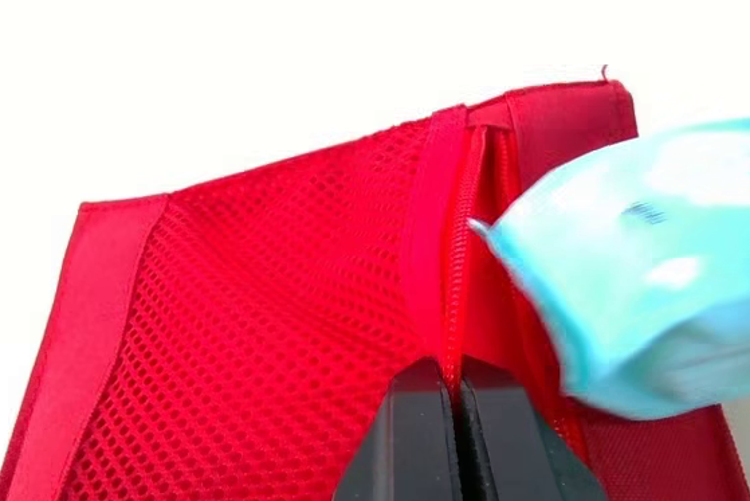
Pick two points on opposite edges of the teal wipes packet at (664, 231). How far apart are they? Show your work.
Physical size ~ 5.0 cm
Endpoints: (641, 139), (707, 403)
Size in pixels = sqrt((707 - 641)**2 + (403 - 139)**2) = 272 px
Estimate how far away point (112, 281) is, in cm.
16.2
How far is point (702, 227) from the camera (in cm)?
8.3
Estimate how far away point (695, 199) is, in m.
0.086
